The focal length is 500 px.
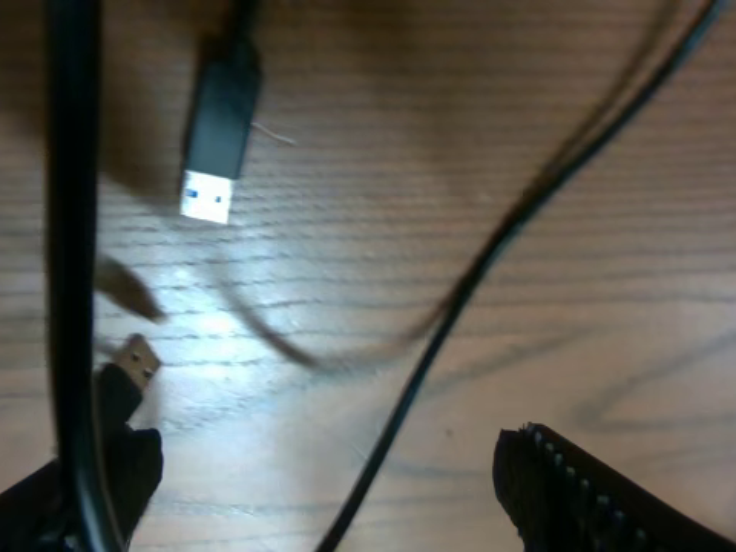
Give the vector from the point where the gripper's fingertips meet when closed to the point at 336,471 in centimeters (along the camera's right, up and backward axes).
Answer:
(-0.4, -4.2, -9.8)

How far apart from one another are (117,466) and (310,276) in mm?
78

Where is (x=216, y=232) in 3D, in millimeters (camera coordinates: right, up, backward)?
(-42, 12, -135)

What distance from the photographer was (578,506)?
0.250ft

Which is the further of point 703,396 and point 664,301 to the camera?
point 703,396

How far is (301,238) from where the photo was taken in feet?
0.468

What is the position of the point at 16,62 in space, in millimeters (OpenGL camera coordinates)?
(-78, 47, -104)

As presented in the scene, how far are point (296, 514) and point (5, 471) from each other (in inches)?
4.19

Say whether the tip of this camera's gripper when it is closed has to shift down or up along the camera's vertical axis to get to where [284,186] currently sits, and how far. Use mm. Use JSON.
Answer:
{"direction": "up", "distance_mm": 58}

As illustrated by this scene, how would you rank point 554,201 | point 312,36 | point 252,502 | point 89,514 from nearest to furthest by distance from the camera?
point 89,514
point 312,36
point 554,201
point 252,502

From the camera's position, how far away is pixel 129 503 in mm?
88

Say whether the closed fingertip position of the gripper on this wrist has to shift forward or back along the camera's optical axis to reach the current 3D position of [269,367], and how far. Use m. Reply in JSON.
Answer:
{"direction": "forward", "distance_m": 0.066}

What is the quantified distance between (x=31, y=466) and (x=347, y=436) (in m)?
0.108

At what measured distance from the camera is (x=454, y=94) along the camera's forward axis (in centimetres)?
13.5

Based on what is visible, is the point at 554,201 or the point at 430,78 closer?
the point at 430,78

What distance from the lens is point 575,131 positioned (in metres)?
0.150

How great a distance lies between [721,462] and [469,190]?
22.1 centimetres

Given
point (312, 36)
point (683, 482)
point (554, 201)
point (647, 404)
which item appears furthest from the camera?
point (683, 482)

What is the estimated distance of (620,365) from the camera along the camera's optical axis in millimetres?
207

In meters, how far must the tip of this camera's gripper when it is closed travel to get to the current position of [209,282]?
0.068

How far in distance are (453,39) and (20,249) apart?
0.124 m

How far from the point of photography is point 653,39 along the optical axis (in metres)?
0.143

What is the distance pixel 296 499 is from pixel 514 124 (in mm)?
157

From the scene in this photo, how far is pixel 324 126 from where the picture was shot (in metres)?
0.129

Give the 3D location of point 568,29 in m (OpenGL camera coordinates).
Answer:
(0.053, 0.065, -0.135)

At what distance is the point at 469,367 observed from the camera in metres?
0.185

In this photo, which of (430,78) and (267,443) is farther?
(267,443)
